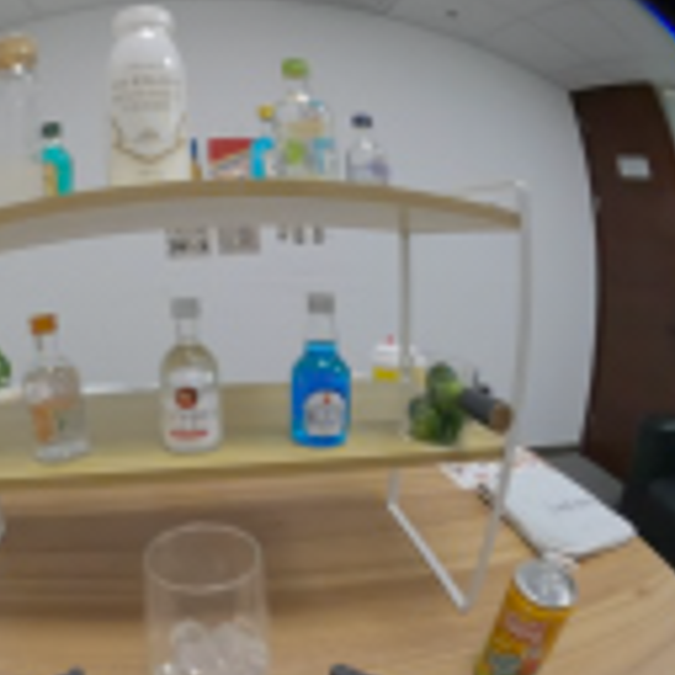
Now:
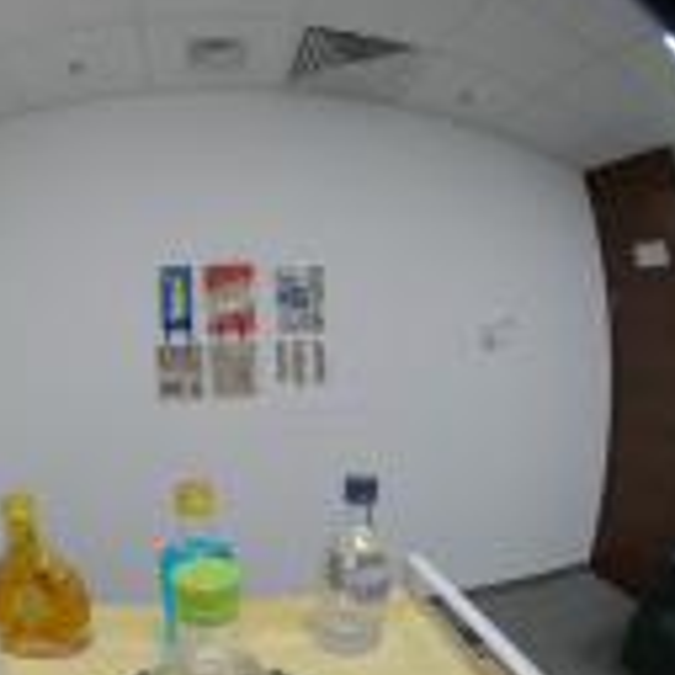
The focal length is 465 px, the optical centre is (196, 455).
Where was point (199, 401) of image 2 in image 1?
[205, 257]
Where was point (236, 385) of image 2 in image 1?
[240, 243]
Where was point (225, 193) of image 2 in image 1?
[227, 80]
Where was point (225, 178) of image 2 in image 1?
[227, 67]
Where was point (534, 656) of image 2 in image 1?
hidden
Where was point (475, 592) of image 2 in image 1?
hidden
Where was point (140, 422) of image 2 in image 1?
[150, 279]
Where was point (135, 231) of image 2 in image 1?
hidden
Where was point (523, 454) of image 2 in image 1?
[511, 328]
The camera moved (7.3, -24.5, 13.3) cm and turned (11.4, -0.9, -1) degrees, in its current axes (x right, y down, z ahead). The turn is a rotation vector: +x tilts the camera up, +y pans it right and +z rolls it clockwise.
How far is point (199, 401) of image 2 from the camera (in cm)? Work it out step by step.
In image 1: (205, 257)
Lens distortion: too large to triangulate
Depth ≈ 193.1 cm
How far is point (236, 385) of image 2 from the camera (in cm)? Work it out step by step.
In image 1: (240, 243)
Lens distortion: too large to triangulate
Depth ≈ 191.8 cm
